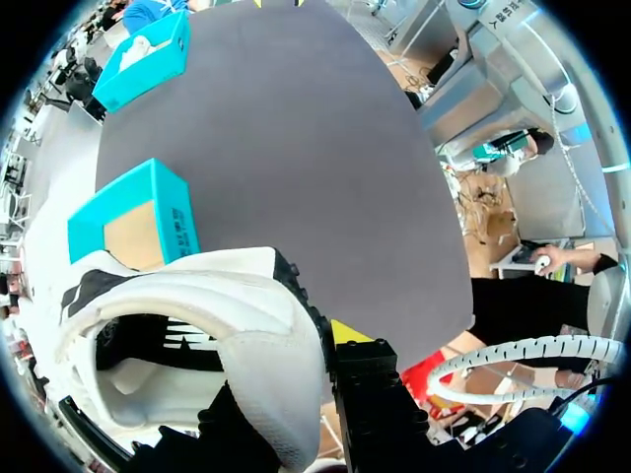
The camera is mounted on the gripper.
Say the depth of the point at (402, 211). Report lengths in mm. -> Estimated at 454 mm.
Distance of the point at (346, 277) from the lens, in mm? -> It's about 424 mm away.
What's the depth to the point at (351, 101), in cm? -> Close to 45.3 cm.
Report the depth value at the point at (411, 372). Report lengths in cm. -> Close to 118.4 cm.
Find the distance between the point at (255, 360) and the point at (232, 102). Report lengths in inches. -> That's roughly 21.5 in.
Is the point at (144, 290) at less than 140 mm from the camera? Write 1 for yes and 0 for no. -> 1
